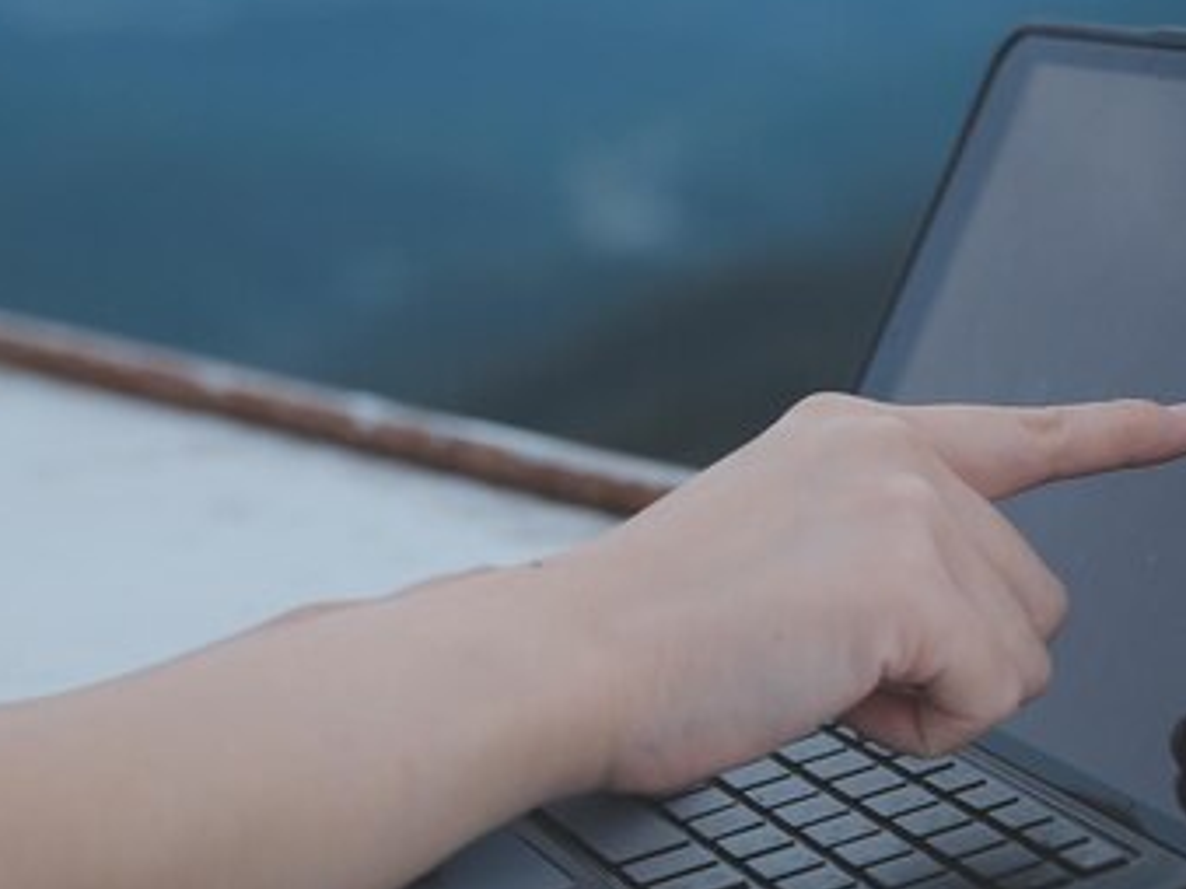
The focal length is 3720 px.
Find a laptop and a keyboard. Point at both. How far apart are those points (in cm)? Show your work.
Laptop: at (1166, 575), depth ~ 78.5 cm
Keyboard: at (834, 848), depth ~ 74.7 cm
Difference in the image plane ~ 8.7 cm
Depth difference = 78.5 - 74.7 = 3.8 cm
Total distance = sqrt(difference in the image plane**2 + depth difference**2) = sqrt(8.7**2 + 3.8**2) = 9.5 cm
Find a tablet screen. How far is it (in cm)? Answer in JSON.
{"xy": [1180, 306], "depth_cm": 81.2}
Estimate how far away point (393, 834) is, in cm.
68.4
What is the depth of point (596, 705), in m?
0.704
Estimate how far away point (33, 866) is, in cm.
65.2
